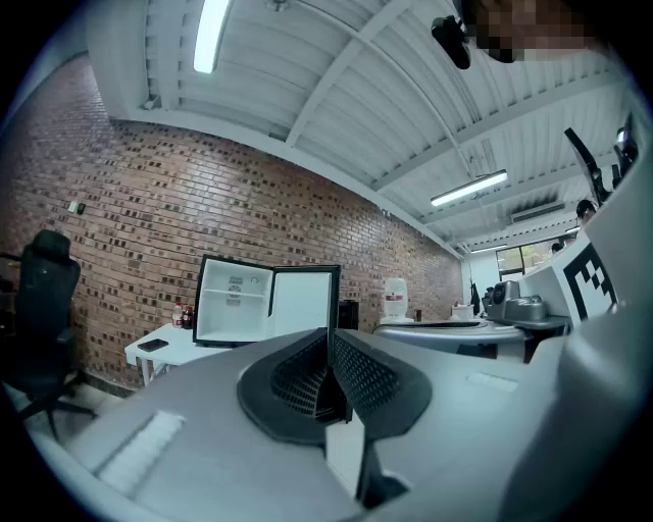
How far away does point (x=430, y=193) sit from the point where this was shot? Tell me briefly. Answer: Depth: 2.38 meters.
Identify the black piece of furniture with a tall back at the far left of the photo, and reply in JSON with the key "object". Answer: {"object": "office chair"}
Compare the depth of the spot seen at (x=235, y=294) and point (x=294, y=194); which is closer to the camera? Tell me briefly. Answer: That's the spot seen at (x=235, y=294).
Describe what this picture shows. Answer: A fisheye view of a room with a brick wall and a white beamed ceiling, with a black gripper over a pale surface, an open mini fridge and an office chair.
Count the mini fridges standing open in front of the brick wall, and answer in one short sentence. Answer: There is one open mini fridge.
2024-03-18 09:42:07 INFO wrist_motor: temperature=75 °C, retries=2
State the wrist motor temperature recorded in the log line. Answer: 75 °C
Quick one: point (x=229, y=210) or point (x=342, y=228), which is farther out from the camera? Tell me briefly. Answer: Point (x=342, y=228), I'd say.
